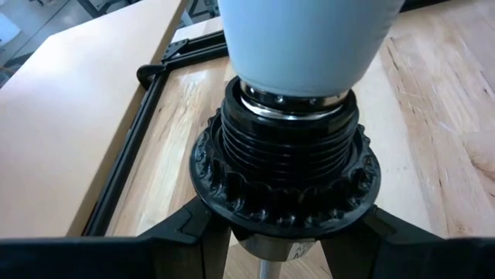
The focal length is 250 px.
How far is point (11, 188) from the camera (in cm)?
52.9
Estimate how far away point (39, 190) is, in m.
0.491
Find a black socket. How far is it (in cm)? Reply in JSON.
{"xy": [288, 174], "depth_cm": 6.1}
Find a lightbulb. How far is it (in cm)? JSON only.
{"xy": [305, 39], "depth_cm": 4.6}
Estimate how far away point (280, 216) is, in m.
0.061
